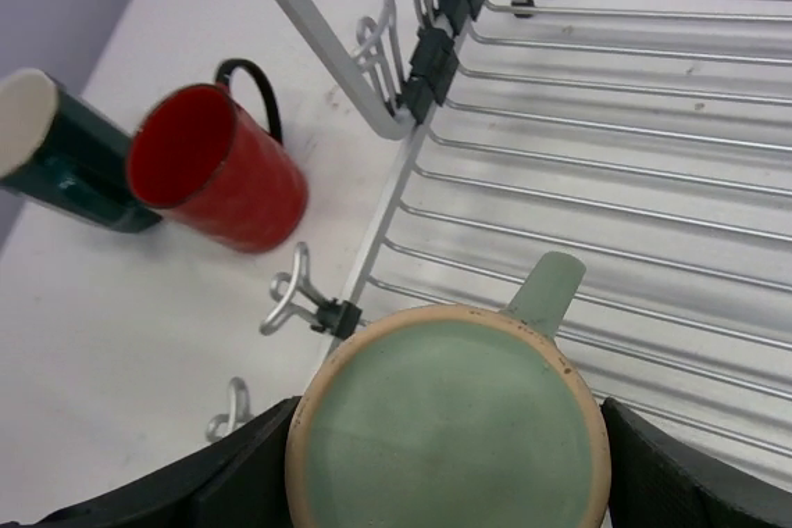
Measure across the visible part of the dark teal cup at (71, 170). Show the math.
Physical size ≈ 7.3 cm
Edge pixels: (57, 208), (95, 111)
Size in pixels = √((95 - 57)² + (208 - 111)²) = 104 px
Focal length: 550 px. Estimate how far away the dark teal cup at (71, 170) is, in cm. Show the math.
Distance from the camera = focal length · physical size / size in pixels = 550 · 7.3 / 104 = 38.6 cm
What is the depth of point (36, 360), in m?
0.456
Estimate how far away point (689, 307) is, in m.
0.294
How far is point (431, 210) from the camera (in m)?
0.366
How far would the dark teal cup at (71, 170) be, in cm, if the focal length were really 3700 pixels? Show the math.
Distance from the camera = focal length · physical size / size in pixels = 3700 · 7.3 / 104 = 259.7 cm
